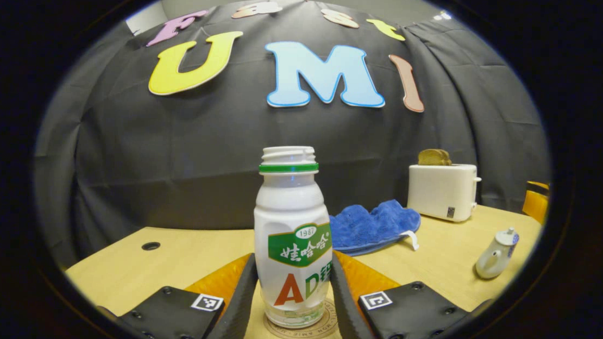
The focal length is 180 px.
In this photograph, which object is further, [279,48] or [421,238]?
[279,48]

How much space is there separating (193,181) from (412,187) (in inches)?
26.32

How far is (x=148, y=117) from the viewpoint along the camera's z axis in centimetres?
36.6

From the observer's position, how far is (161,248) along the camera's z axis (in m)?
0.290

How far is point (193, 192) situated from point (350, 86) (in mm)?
606

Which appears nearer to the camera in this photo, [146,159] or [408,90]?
[146,159]

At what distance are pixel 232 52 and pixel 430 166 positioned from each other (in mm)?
747

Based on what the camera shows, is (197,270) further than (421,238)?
No

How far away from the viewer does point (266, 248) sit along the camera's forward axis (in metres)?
0.093

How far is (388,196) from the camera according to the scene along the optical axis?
53.7cm

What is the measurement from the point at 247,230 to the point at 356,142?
437 millimetres

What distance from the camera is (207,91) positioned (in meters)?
0.415

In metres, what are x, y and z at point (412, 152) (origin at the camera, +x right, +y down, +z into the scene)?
(0.424, -0.076, 0.563)

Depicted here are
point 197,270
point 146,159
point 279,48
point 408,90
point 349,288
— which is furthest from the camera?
point 408,90

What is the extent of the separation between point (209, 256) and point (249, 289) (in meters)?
0.298

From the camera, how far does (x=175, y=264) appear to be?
235 mm

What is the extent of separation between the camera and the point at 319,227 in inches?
3.88

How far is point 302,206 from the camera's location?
96 mm

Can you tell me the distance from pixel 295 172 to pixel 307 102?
1.402 feet

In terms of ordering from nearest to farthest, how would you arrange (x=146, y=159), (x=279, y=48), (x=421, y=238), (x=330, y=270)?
(x=330, y=270) < (x=421, y=238) < (x=146, y=159) < (x=279, y=48)

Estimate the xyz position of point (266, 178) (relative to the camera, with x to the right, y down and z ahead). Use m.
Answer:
(-0.021, 0.006, 0.104)

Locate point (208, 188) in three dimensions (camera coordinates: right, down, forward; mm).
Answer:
(-254, 58, 426)

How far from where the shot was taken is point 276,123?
1.489 ft
